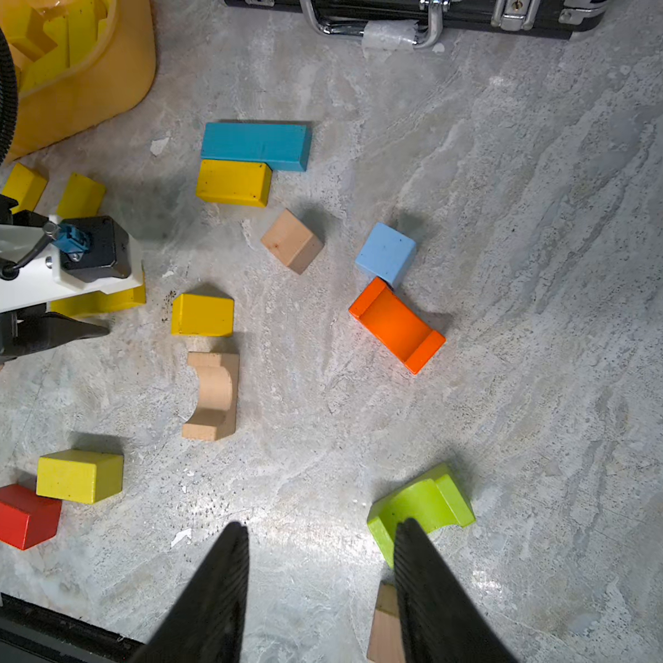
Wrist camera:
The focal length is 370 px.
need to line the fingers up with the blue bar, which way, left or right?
Left
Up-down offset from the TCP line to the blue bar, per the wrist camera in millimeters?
78 mm up
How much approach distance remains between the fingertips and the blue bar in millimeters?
267 mm
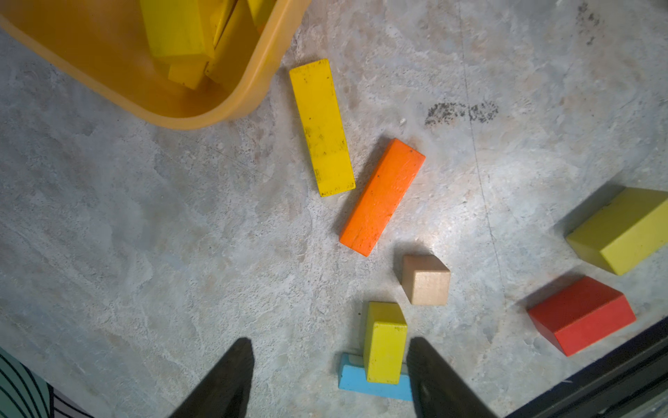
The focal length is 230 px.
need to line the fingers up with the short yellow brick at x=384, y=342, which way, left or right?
Right
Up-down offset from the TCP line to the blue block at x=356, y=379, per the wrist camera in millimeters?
146 mm down
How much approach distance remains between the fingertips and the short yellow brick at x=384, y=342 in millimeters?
68 mm
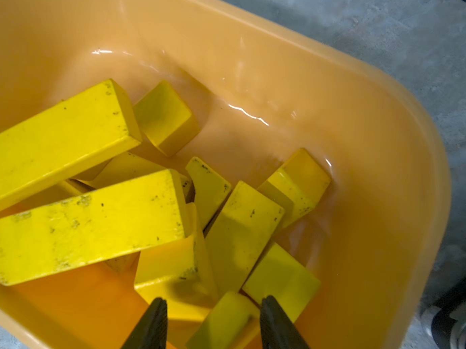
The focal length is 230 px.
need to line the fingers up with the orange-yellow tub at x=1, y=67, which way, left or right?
Left
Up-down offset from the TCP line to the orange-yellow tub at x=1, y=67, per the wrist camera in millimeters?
83 mm up
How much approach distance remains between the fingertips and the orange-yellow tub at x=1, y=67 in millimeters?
102 mm
